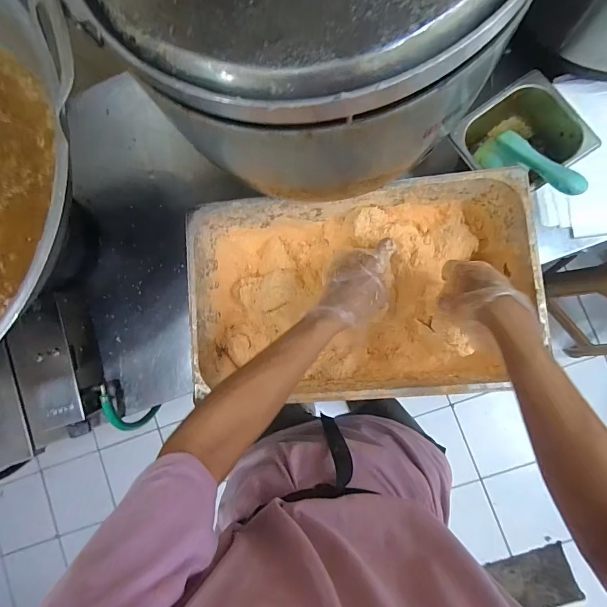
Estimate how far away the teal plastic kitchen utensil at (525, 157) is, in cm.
57.1
